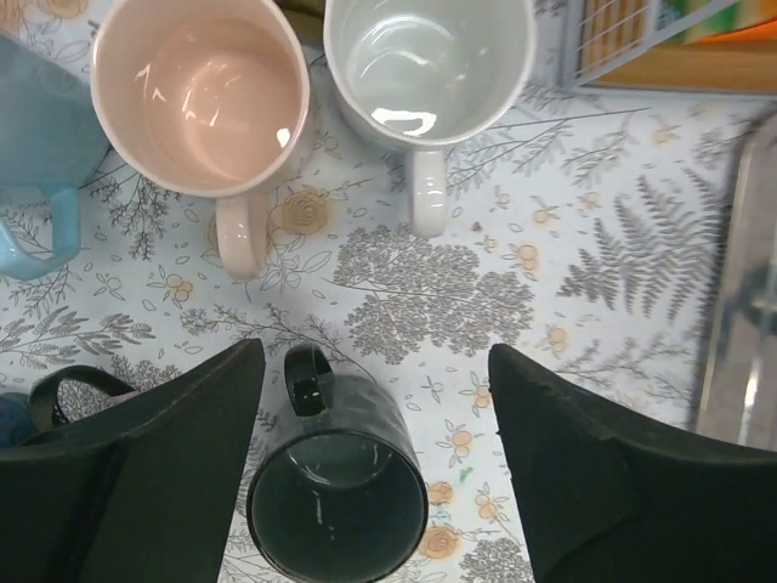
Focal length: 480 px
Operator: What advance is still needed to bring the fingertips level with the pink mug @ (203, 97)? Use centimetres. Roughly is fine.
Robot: 18
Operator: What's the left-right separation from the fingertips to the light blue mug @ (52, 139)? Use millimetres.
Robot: 144 left
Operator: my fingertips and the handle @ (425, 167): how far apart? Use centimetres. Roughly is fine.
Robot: 10
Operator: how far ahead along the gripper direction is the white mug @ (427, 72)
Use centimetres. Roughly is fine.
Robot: 20
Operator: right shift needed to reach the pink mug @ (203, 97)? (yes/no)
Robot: no
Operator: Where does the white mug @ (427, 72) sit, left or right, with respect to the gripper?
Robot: right
